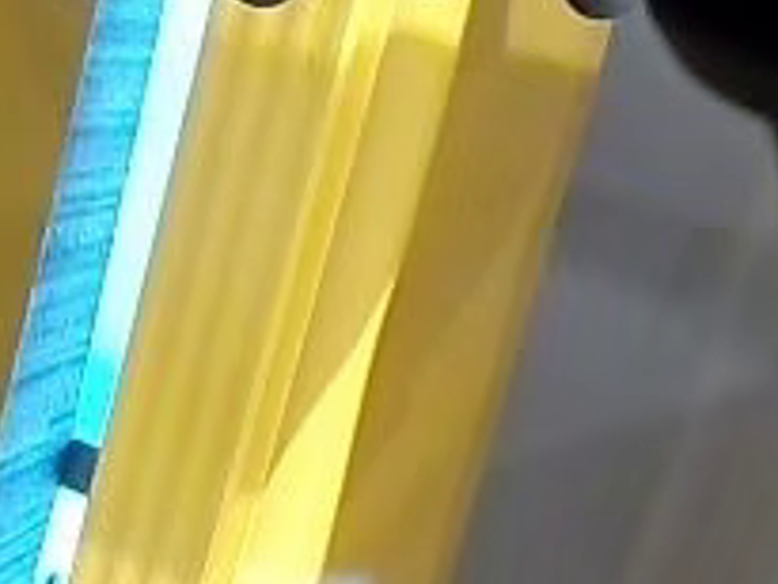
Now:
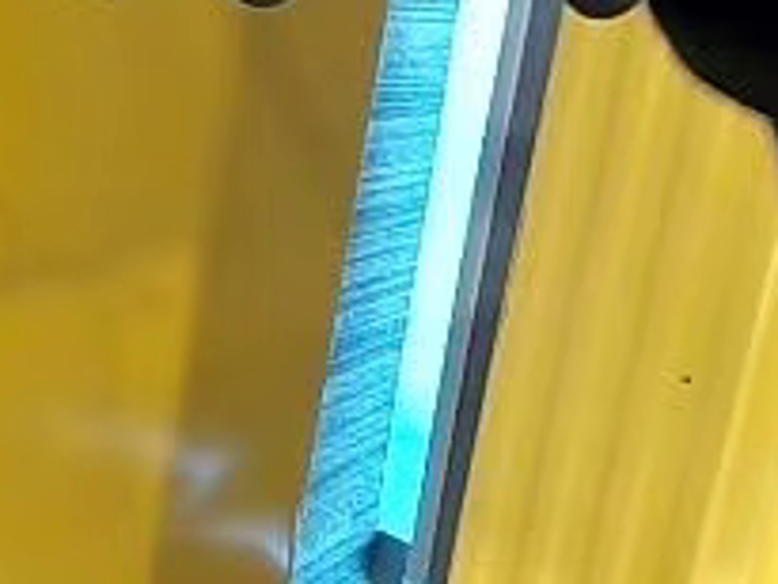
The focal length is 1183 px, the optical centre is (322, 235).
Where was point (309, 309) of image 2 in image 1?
[26, 205]
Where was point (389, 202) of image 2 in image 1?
[100, 125]
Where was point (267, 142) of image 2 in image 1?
[0, 43]
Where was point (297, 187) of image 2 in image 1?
[24, 91]
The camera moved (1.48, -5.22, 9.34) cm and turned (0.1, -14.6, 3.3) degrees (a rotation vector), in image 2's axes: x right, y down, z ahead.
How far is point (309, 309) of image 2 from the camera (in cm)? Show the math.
Match in image 1: (26, 205)
Lens distortion: small
Corrected for the turn = (26, 205) rotated by (-0.1, 14.6, -3.3) degrees = (332, 216)
Shift in y = 216 - 309 = -93 px
Pixels from centre = 216 - 235 = -19 px
Depth = (focal length * move down - pixels from centre * move ahead) / shift = (1183 * (-5.22) - (-19) * 9.34) / (-93) = (-6175.26 - (-177.46)) / (-93) = -5997.8 / (-93) = 64.5 cm
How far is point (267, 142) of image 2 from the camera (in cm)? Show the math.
Match in image 1: (0, 43)
Lens distortion: small
Corrected for the turn = (0, 43) rotated by (-0.1, 14.6, -3.3) degrees = (299, 62)
Shift in y = 62 - 142 = -80 px
Pixels from centre = 62 - 235 = -173 px
Depth = (focal length * move down - pixels from centre * move ahead) / shift = (1183 * (-5.22) - (-173) * 9.34) / (-80) = (-6175.26 - (-1615.82)) / (-80) = -4559.44 / (-80) = 57.0 cm
